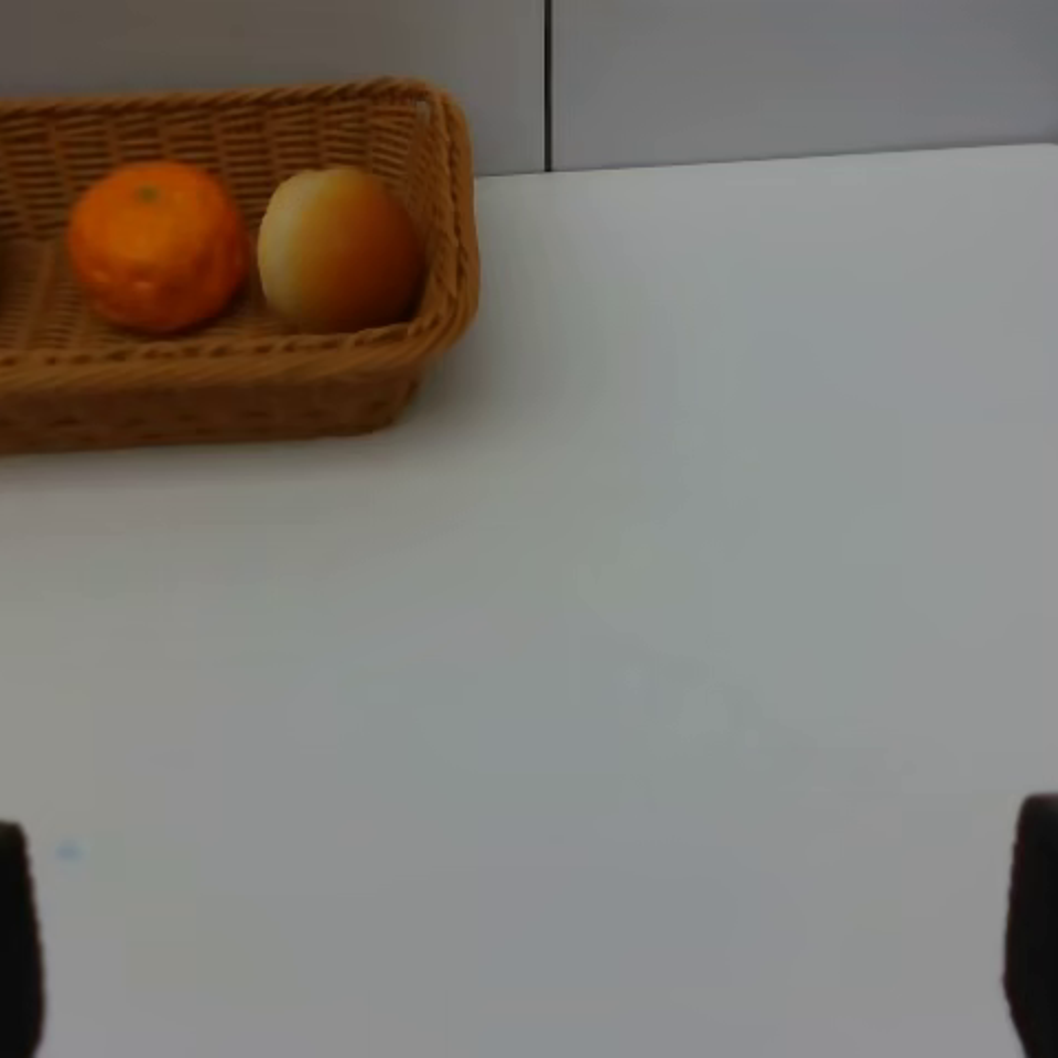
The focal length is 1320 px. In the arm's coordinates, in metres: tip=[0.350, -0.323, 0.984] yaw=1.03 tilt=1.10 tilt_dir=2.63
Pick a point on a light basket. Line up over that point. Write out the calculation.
Light basket: pixel (102, 397)
Spot straight below the gripper: below the image
Gap right in the image ~ -0.158 m
Gap up in the image ~ 0.313 m
Image right, in the arm's axes = (cos(yaw), sin(yaw)) = (cos(1.03), sin(1.03)) = (0.515, 0.857)
Image up, in the arm's axes = (-sin(yaw), cos(yaw)) = (-0.857, 0.515)
Move = gap right * image right + gap up * image up = -0.158 * (0.515, 0.857) + 0.313 * (-0.857, 0.515) = (-0.350, 0.026) m
New position = tip + move = (0.350, -0.323) + (-0.350, 0.026) = (0.000, -0.297) m
Distance to move = sqrt((-0.350)**2 + 0.026**2) = 0.351 m
Lined up to begin with (within 0.02 m)? 0.351 >= 0.02, so no
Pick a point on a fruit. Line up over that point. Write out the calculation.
Fruit: pixel (340, 250)
Spot straight below the gripper: below the image
Gap right in the image ~ -0.069 m
Gap up in the image ~ 0.374 m
Image right, in the arm's axes = (cos(yaw), sin(yaw)) = (cos(1.03), sin(1.03)) = (0.515, 0.857)
Image up, in the arm's axes = (-sin(yaw), cos(yaw)) = (-0.857, 0.515)
Move = gap right * image right + gap up * image up = -0.069 * (0.515, 0.857) + 0.374 * (-0.857, 0.515) = (-0.356, 0.133) m
New position = tip + move = (0.350, -0.323) + (-0.356, 0.133) = (-0.006, -0.190) m
Distance to move = sqrt((-0.356)**2 + 0.133**2) = 0.380 m
Lined up to begin with (within 0.02 m)? 0.380 >= 0.02, so no
